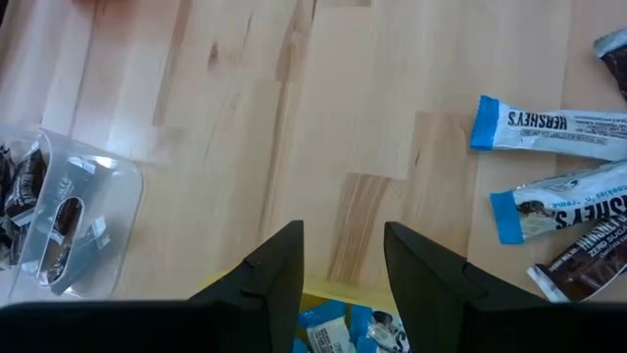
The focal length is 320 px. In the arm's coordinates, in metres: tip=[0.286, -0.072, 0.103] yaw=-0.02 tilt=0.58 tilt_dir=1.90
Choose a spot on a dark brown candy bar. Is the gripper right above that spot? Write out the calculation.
Dark brown candy bar: at (591, 263)
Spot straight below the gripper: (368, 237)
Offset right in the image: about 0.122 m
Offset up in the image: about -0.015 m
Image right, in the arm's axes = (cos(yaw), sin(yaw)) = (cos(-0.02), sin(-0.02)) = (1.000, -0.020)
Image up, in the arm's axes = (-sin(yaw), cos(yaw)) = (0.020, 1.000)
Move = offset right * image right + offset up * image up = 0.122 * (1.000, -0.020) + (-0.015) * (0.020, 1.000) = (0.122, -0.017) m
Goal = tip + move = (0.286, -0.072) + (0.122, -0.017) = (0.408, -0.089) m
Length of the move = sqrt(0.122^2 + (-0.017)^2) = 0.123 m
Lined up (within 0.02 m)? 0.123 >= 0.02, so no
